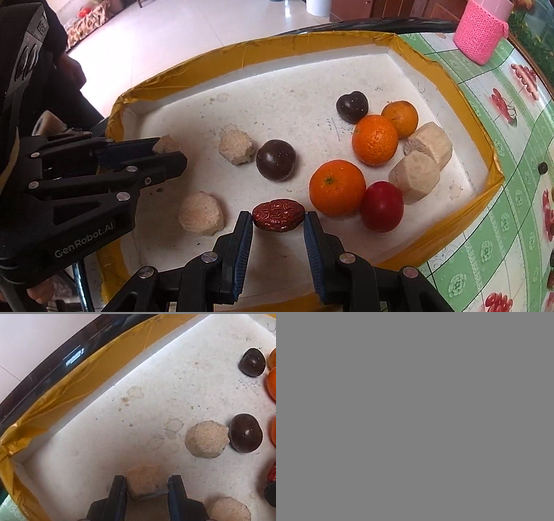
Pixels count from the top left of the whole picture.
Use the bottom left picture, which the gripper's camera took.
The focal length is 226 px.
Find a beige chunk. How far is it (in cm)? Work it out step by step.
Pixel: (146, 485)
Endpoints: (144, 466), (150, 498)
Size in pixels = sqrt((150 - 144)^2 + (498 - 466)^2) = 33 px
Real size ≈ 1.8 cm
Depth = focal length * real size / size in pixels = 226 * 1.8 / 33 = 12.3 cm
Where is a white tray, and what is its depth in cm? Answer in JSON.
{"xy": [91, 391], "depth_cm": 14.0}
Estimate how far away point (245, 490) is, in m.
0.140
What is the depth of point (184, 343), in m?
0.190
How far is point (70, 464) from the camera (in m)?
0.130
